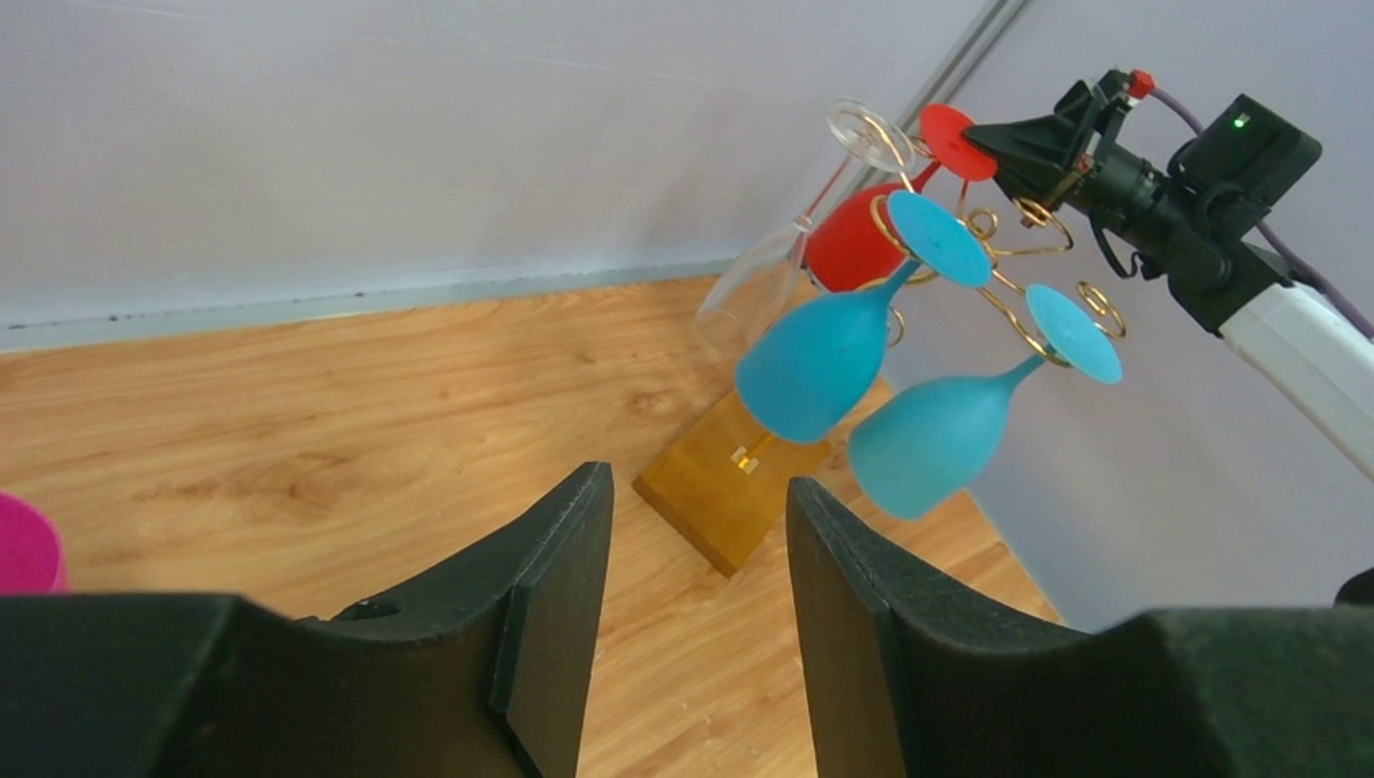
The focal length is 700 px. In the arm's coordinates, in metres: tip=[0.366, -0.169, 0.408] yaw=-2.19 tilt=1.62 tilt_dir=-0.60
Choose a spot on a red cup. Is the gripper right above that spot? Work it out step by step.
Red cup: at (31, 543)
Going straight down, the gripper lands: below the picture
Gap right in the picture ≈ -0.197 m
Gap up in the picture ≈ 0.057 m
Picture right, in the arm's axes = (cos(yaw), sin(yaw)) = (cos(-2.19), sin(-2.19)) = (-0.580, -0.814)
Picture up, in the arm's axes = (-sin(yaw), cos(yaw)) = (0.814, -0.580)
Move = gap right × picture right + gap up × picture up = -0.197 × (-0.580, -0.814) + 0.057 × (0.814, -0.580) = (0.161, 0.127) m
New position = tip + move = (0.366, -0.169) + (0.161, 0.127) = (0.527, -0.042) m
Distance to move = √(0.161² + 0.127²) = 0.205 m
Lined up (within 0.02 m)? 0.205 ≥ 0.02, so no
